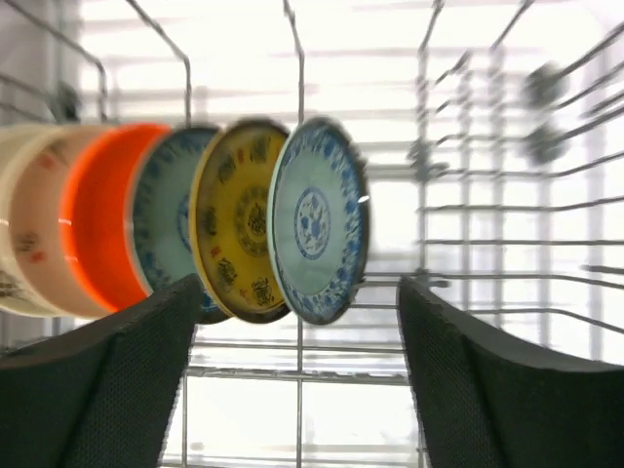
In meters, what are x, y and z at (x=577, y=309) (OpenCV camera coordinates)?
(0.252, 0.069, 0.360)

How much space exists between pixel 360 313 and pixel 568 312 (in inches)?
7.76

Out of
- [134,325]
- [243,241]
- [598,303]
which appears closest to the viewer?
[134,325]

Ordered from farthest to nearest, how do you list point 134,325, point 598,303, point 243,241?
point 598,303, point 243,241, point 134,325

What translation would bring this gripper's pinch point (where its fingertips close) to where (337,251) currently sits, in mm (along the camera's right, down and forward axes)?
(28, -5, 171)

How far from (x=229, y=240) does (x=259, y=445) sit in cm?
22.3

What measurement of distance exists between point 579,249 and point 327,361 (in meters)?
0.263

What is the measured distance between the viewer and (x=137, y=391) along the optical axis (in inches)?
3.77

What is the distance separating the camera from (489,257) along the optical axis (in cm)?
36.5

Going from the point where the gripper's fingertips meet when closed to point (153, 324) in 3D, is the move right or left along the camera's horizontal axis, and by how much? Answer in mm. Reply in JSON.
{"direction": "left", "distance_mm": 38}

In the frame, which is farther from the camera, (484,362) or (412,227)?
(412,227)

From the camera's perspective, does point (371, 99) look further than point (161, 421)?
Yes

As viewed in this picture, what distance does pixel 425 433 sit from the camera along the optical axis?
0.112 meters

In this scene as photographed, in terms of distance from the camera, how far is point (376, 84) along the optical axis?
37.4cm

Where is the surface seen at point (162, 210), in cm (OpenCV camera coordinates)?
(-10.4, -1.9, 26.5)

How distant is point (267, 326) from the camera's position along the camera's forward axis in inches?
14.62

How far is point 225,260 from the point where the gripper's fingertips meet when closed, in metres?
0.126

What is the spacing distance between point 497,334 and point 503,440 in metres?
0.027

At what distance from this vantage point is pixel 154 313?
0.346 ft

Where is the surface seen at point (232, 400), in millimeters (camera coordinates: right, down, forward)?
(-77, 159, 371)

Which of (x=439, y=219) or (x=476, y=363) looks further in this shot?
(x=439, y=219)

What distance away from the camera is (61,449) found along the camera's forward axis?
0.232 feet

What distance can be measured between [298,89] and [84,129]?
0.195m

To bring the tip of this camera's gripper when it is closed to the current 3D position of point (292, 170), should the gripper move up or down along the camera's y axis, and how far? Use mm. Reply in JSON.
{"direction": "up", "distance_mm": 62}

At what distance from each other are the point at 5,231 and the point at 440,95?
14.59 inches

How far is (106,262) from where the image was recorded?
261mm

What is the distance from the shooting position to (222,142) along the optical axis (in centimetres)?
24.9
